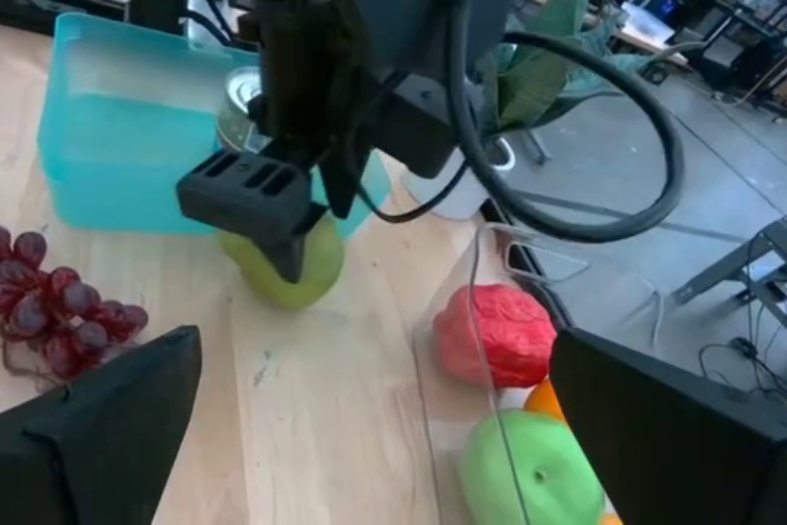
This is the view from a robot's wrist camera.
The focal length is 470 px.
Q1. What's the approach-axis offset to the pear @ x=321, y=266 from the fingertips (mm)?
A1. 199

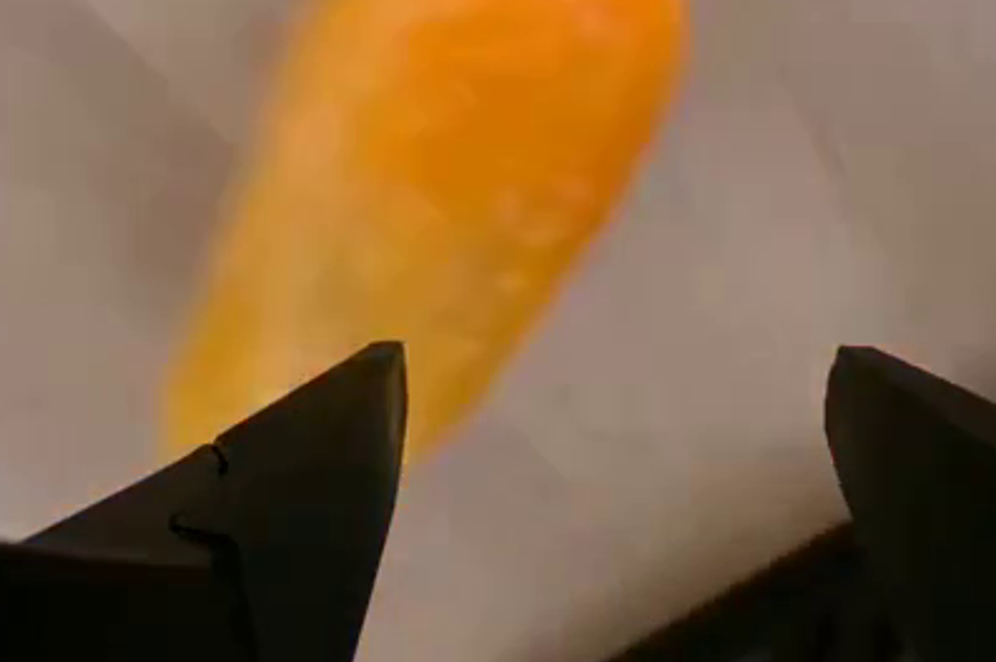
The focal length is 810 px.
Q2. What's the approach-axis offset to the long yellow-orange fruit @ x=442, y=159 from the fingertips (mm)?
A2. 37

